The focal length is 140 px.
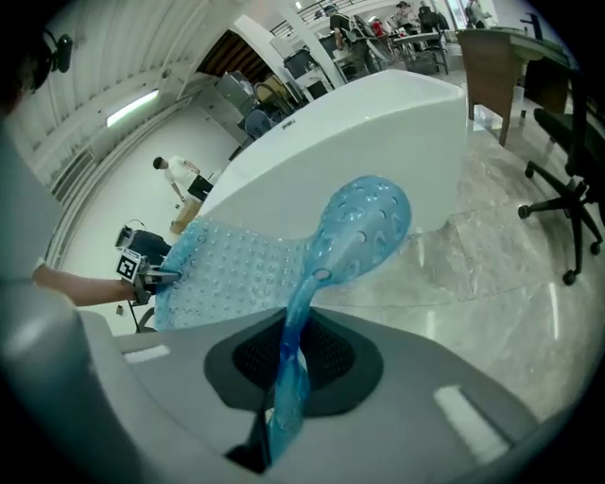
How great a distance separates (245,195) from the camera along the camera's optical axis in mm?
567

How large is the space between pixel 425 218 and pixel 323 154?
0.502 meters

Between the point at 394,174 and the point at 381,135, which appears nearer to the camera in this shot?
the point at 381,135

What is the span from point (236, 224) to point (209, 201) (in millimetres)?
349

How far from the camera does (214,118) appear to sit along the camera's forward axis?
370.5 centimetres

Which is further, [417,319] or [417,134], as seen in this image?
[417,319]

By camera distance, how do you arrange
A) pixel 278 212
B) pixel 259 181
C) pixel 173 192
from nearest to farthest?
pixel 259 181, pixel 278 212, pixel 173 192

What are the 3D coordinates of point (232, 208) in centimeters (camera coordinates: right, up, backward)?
(-33.2, 14.2, -66.5)

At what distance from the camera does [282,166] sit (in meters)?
0.423

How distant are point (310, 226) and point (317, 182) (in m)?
0.266

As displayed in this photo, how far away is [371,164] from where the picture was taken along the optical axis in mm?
358

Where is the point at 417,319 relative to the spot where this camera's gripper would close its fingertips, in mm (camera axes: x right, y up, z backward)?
(472, -270, -317)

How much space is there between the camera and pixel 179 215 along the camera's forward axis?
2.250 meters

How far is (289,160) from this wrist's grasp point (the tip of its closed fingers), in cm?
40.7

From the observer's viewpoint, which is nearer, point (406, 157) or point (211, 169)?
point (406, 157)

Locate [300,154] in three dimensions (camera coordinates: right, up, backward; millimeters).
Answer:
(3, 236, -376)

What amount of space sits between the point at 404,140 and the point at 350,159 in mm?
153

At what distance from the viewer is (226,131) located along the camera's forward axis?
410.4cm

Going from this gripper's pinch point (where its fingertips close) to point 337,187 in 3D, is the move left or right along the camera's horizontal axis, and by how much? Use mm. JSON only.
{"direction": "right", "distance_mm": 134}

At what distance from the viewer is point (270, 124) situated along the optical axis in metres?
2.057

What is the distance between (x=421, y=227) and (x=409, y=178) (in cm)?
30.2

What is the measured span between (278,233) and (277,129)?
71.6cm

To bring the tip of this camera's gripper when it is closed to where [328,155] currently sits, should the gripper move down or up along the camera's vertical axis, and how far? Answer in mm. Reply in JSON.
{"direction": "up", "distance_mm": 280}

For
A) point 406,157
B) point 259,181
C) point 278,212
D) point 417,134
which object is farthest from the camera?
point 278,212

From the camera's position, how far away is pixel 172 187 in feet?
8.731

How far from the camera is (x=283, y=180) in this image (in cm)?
46.9

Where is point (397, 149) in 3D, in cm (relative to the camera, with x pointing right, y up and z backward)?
(26.0, 23.1, -30.0)
